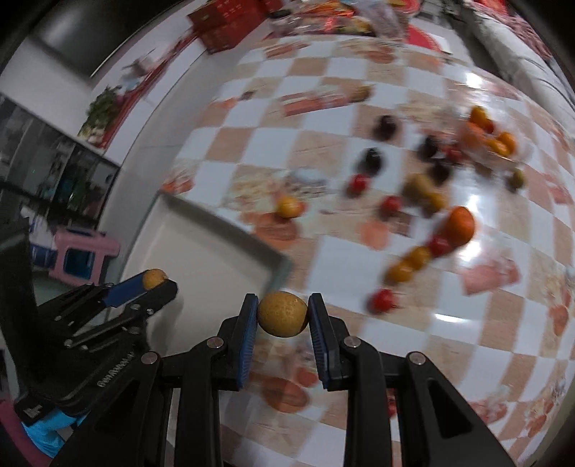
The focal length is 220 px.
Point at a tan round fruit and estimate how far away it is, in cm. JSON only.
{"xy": [282, 313], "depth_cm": 10.0}
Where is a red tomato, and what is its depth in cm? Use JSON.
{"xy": [438, 245], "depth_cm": 16.5}
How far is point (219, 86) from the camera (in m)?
1.23
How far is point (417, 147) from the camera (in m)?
0.21
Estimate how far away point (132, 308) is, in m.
0.13
